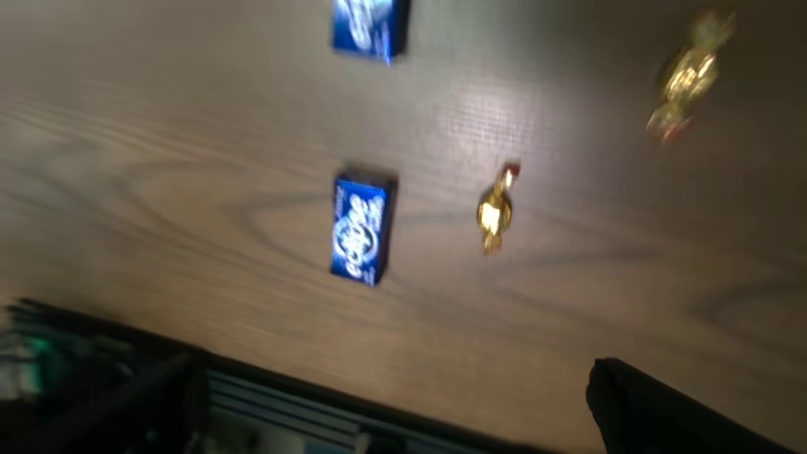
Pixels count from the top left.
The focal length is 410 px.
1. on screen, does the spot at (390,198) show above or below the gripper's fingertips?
above
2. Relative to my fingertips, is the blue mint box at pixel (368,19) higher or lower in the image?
higher
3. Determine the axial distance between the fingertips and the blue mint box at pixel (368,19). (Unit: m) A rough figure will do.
approx. 0.17 m
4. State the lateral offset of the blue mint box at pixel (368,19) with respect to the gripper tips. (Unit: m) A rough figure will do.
0.02 m left
